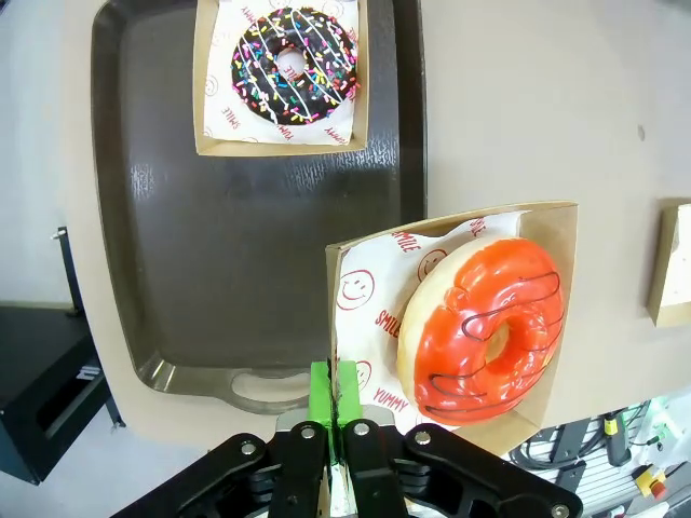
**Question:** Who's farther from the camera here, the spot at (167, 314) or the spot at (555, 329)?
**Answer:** spot at (167, 314)

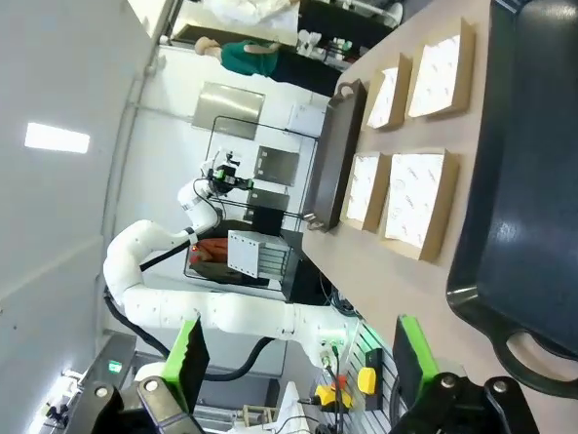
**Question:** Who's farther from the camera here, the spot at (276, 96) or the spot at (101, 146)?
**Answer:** spot at (276, 96)

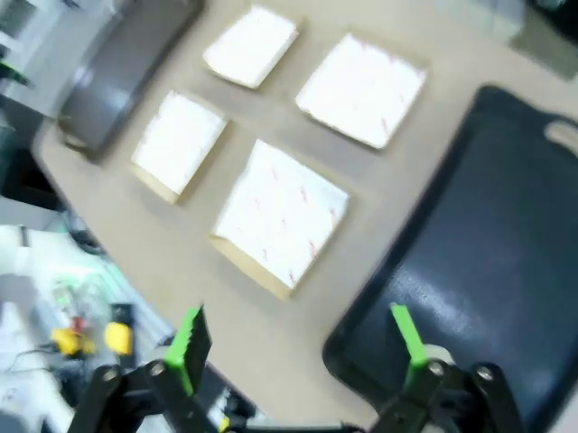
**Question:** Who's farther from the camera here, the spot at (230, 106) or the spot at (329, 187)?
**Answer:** spot at (230, 106)

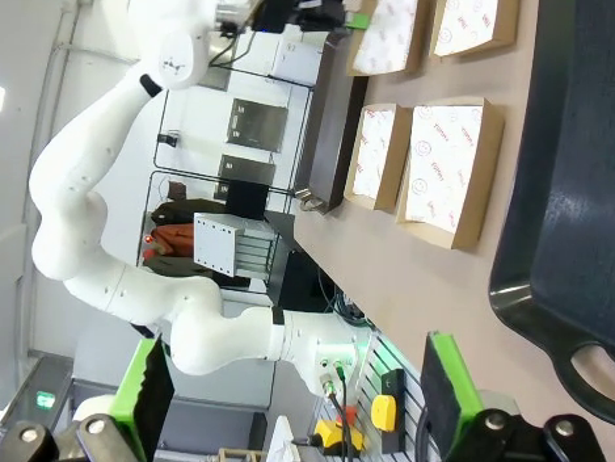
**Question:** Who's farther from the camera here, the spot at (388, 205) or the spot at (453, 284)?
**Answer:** spot at (388, 205)

